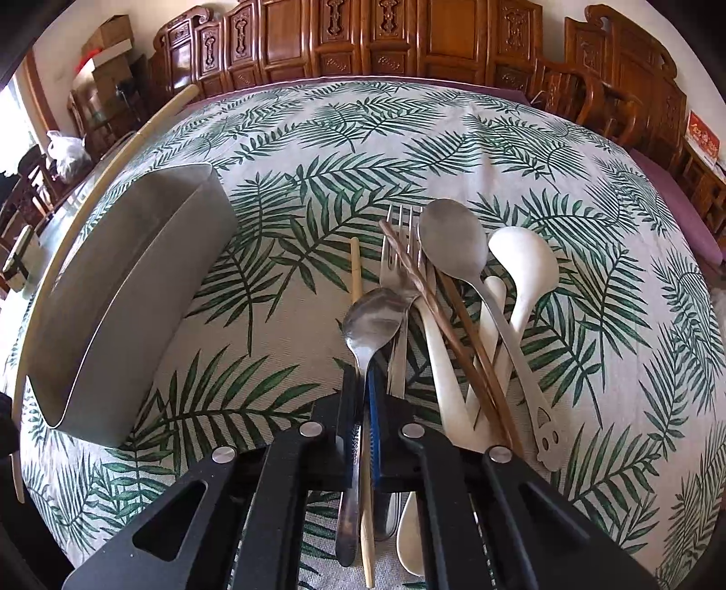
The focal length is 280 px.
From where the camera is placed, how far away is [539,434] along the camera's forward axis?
108mm

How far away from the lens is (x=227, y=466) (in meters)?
0.060

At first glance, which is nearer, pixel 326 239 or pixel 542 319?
pixel 542 319

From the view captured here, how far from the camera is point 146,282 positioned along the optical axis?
12.4cm

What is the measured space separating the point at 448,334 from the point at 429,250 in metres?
0.050

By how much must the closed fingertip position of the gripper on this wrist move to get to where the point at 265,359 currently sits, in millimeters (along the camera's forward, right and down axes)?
(13, -53, -8)

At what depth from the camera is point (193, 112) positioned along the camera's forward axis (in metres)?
0.477

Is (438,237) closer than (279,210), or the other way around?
(438,237)

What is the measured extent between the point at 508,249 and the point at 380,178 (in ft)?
0.415

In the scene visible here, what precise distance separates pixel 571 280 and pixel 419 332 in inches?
4.77

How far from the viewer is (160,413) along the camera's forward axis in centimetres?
12.7

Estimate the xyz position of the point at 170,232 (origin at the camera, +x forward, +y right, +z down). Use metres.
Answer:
(0.133, -0.113, -0.044)

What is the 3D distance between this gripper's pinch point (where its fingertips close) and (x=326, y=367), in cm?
2.2

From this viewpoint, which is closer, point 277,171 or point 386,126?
point 277,171

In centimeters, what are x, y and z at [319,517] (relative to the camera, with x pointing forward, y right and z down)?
(10.0, -1.9, 9.6)

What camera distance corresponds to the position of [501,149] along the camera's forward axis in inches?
9.75

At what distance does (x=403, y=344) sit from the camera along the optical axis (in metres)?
0.136

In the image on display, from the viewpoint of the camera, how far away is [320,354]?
142mm

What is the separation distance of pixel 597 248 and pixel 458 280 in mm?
146

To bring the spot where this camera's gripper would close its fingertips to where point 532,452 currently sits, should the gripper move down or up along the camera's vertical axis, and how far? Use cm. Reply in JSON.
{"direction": "down", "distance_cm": 3.5}

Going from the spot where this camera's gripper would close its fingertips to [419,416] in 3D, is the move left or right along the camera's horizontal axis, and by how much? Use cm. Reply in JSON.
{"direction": "right", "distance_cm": 2.6}

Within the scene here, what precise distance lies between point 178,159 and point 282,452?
43.1 centimetres

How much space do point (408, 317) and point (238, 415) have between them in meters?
0.104

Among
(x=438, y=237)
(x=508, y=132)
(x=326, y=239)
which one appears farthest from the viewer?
(x=508, y=132)

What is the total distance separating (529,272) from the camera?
133 mm

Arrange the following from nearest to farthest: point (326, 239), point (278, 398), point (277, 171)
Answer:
point (278, 398) → point (326, 239) → point (277, 171)

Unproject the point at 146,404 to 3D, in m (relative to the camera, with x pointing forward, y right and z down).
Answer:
(0.129, -0.135, 0.062)
